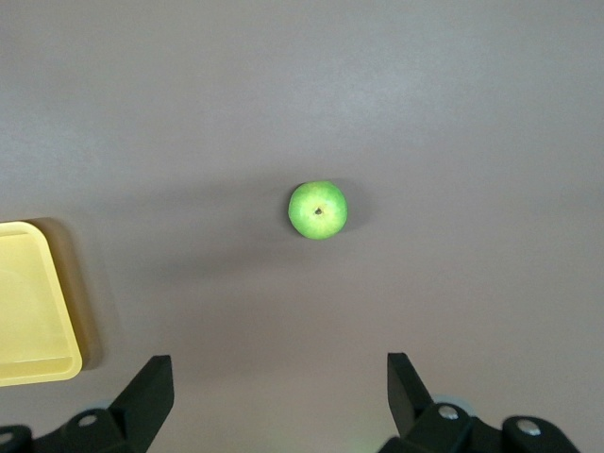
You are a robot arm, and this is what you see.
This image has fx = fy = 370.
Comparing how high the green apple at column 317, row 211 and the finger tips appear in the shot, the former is higher.
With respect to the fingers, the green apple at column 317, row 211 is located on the right.
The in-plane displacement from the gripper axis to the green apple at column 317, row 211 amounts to 0.031 metres right and 0.044 metres up.
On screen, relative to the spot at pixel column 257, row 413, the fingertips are higher.
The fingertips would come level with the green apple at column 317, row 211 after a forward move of 0.315 metres.
